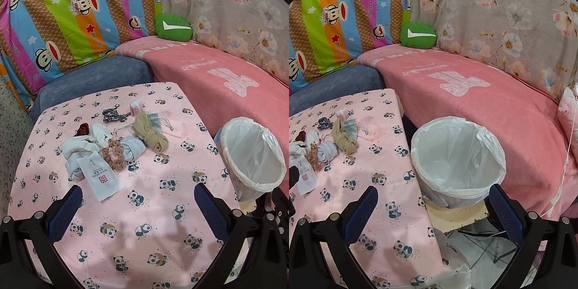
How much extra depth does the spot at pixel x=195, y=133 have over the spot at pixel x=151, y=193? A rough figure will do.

85 millimetres.

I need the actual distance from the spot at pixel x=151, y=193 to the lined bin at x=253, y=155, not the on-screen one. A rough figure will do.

420 millimetres.

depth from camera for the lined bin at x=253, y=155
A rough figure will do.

395 millimetres.

